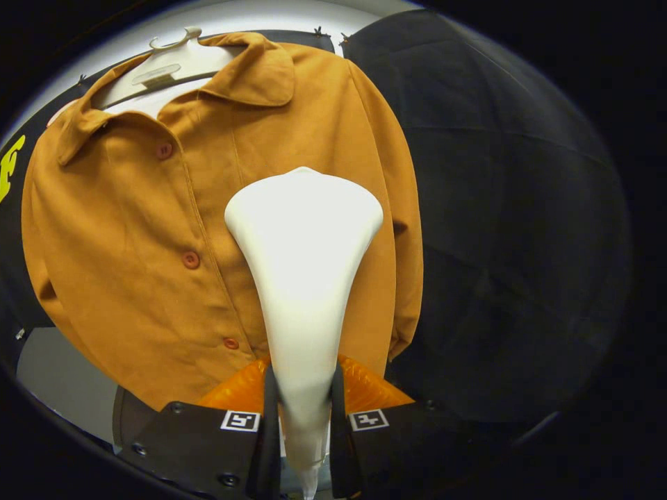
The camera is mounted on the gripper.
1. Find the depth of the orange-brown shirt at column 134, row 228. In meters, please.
about 0.134m
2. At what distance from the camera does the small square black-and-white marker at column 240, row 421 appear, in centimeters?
about 5.3cm
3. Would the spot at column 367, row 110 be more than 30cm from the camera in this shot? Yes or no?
no
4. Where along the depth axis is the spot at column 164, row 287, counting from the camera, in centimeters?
about 15.5cm
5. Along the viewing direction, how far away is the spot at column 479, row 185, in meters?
about 0.482m
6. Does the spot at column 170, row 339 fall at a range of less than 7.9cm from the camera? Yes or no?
no
